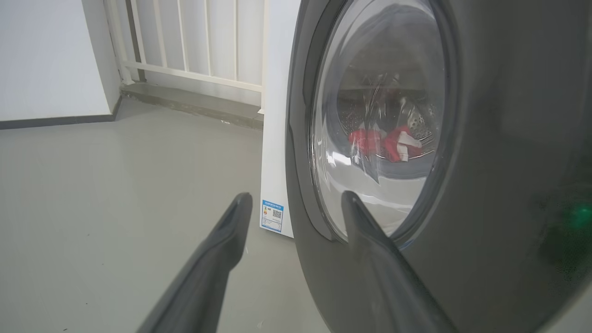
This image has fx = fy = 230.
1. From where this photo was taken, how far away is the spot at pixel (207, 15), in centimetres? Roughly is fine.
110 centimetres
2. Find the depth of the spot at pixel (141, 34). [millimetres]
1256 millimetres
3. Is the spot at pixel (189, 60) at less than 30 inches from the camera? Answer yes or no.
No
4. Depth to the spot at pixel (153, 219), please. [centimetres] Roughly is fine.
72 centimetres
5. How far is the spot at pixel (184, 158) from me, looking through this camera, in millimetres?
1047 millimetres
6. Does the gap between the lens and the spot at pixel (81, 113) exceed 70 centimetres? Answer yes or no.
Yes
